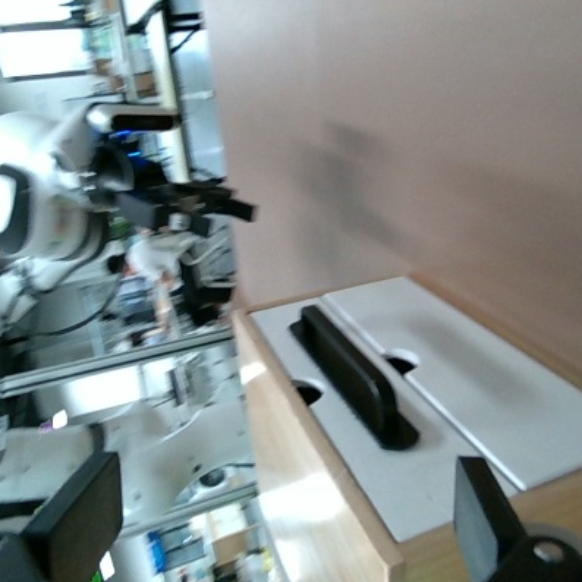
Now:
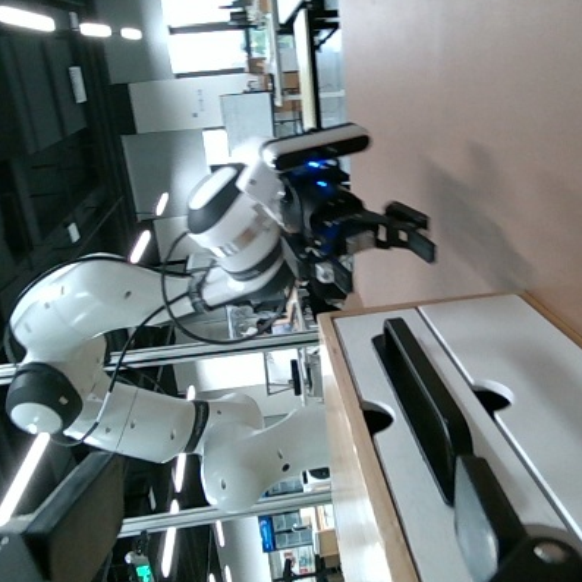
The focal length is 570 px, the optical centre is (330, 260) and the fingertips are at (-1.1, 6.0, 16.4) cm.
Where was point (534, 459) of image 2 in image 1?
[444, 405]
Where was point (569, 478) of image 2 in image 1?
[472, 415]
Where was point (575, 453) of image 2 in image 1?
[473, 396]
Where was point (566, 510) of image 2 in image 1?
[475, 439]
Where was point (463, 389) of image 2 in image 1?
[378, 358]
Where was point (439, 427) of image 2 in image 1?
[369, 389]
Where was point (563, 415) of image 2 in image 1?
[460, 368]
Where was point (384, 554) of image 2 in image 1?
[339, 494]
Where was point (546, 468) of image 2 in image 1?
[454, 410]
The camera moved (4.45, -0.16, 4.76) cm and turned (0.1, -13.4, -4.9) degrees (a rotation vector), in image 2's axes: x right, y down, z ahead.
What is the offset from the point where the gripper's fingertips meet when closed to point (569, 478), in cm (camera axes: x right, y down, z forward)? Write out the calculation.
Match in image 1: (472, 415)
Lens distortion: small
Corrected for the turn = (472, 415) rotated by (-0.1, 13.4, 4.9) degrees = (609, 449)
Disparity in x = 609 − 569 = 40 px
Pixels from centre = 609 − 330 = 279 px
Depth = (focal length × move right − pixels from centre × move ahead) ÷ disparity = (570 × 4.45 − 279 × 4.76) ÷ 40 = (2536.5 − 1328.04) ÷ 40 = 1208.46 ÷ 40 = 30.2 cm
Right of the camera ≈ 12.8 cm
Down from the camera ≈ 11.7 cm
Offset = (right, down, depth) − fingertips = (12.8, 11.7, 30.2) − (-1.1, 6.0, 16.4) = (13.9, 5.7, 13.8) cm
Between the fingers? no
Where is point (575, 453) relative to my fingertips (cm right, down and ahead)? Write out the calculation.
Match in image 1: (473, 396)
Lens distortion: small
Corrected for the turn = (473, 396) rotated by (-0.1, 13.4, 4.9) degrees = (612, 428)
Disparity in x = 612 − 575 = 37 px
Pixels from centre = 612 − 330 = 282 px
Depth = (focal length × move right − pixels from centre × move ahead) ÷ disparity = (570 × 4.45 − 282 × 4.76) ÷ 37 = (2536.5 − 1342.32) ÷ 37 = 1194.18 ÷ 37 = 32.3 cm
Right of the camera ≈ 14.1 cm
Down from the camera ≈ 11.1 cm
Offset = (right, down, depth) − fingertips = (14.1, 11.1, 32.3) − (-1.1, 6.0, 16.4) = (15.2, 5.1, 15.9) cm
Between the fingers? no
